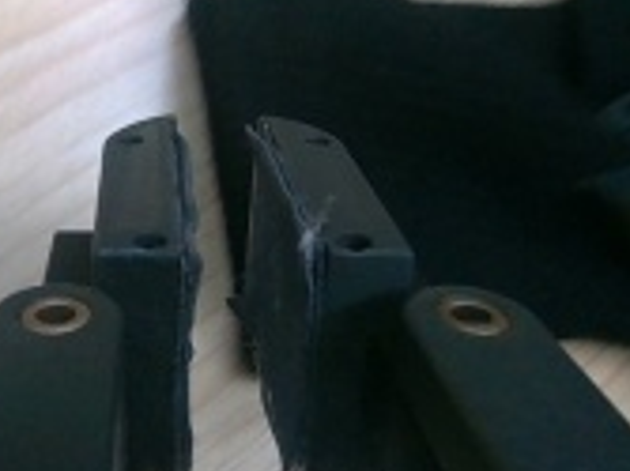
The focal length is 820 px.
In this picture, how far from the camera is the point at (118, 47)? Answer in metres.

0.151

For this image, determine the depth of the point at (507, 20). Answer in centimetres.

18.6

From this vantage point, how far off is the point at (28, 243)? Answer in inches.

5.1

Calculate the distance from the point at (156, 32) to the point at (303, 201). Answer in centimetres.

8.8

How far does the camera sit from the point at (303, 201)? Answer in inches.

3.1

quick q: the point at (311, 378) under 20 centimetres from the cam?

Yes

